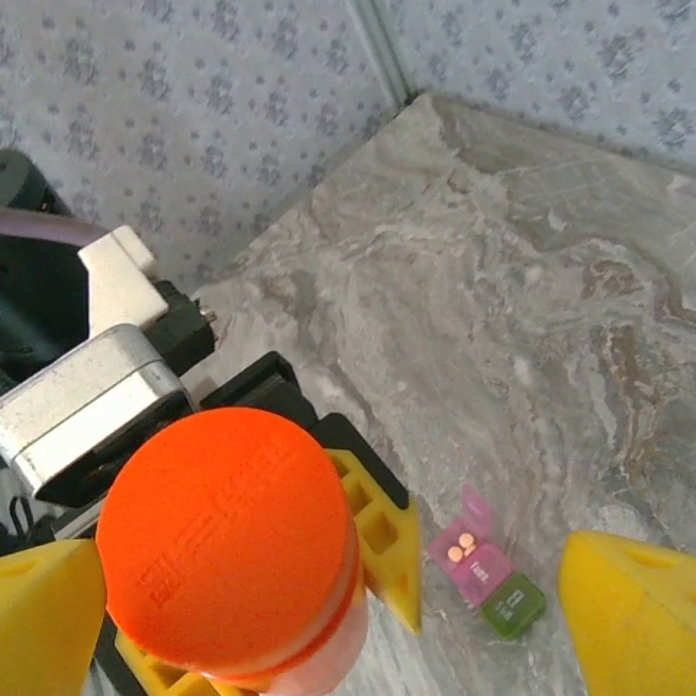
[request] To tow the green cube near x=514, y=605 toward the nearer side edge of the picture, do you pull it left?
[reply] No
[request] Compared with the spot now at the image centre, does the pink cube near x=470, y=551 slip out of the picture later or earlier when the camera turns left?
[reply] Earlier
